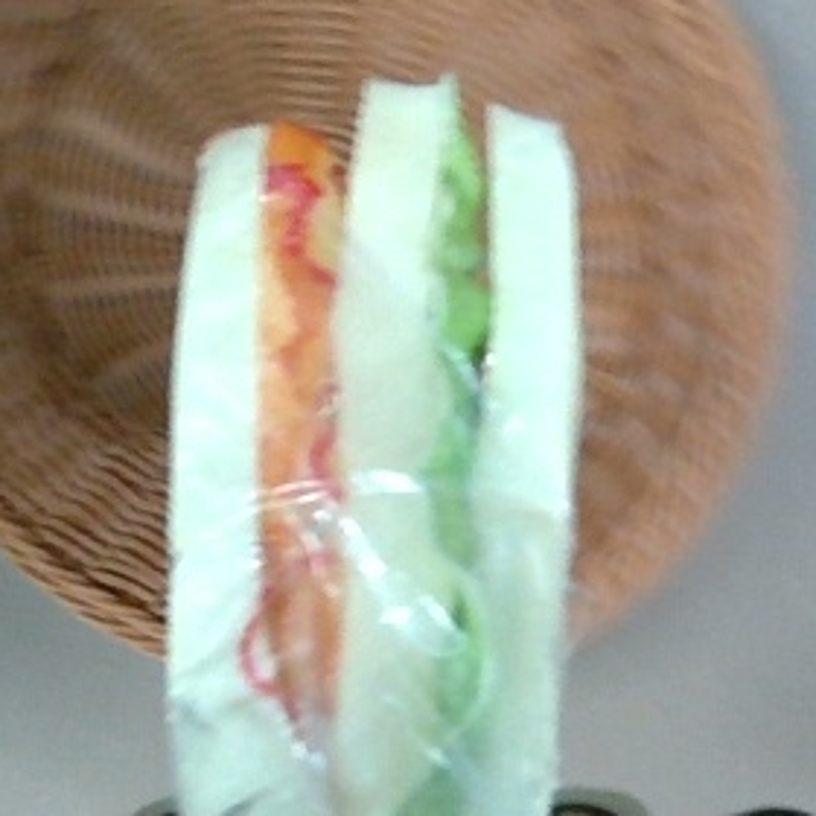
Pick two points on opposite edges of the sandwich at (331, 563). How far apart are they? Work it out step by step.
Actual span ≈ 3.6 cm
Endpoints: (174, 561), (567, 566)
Span in the image = √((567 − 174)² + (566 − 561)²) = 393 px
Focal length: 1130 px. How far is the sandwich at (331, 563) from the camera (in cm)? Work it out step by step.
Distance = focal length × actual span ÷ span in the image = 1130 × 3.6 ÷ 393 = 10.4 cm
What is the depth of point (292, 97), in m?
0.380
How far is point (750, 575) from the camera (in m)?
0.413
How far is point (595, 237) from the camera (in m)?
0.376
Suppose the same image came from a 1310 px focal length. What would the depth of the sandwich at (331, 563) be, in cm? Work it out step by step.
Distance = focal length × actual span ÷ span in the image = 1310 × 3.6 ÷ 393 = 12.0 cm
